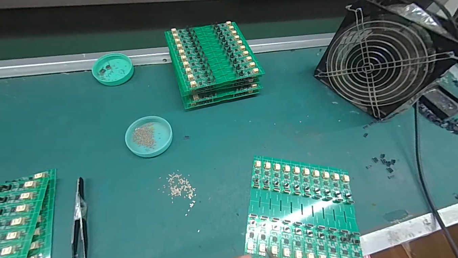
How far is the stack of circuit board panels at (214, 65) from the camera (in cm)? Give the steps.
Edge pixels: (174, 72), (254, 54)
True size ≈ 15.0 cm
Apparent size = √((254 - 174)² + (72 - 54)²) = 82 px
Focal length ≈ 190 px
Depth = focal length · true size / apparent size = 190 · 15.0 / 82 = 34.8 cm
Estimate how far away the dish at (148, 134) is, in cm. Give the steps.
Edge pixels: (124, 136), (172, 136)
True size ≈ 7.3 cm
Apparent size = 172 - 124 = 48 px
Depth = focal length · true size / apparent size = 190 · 7.3 / 48 = 28.9 cm
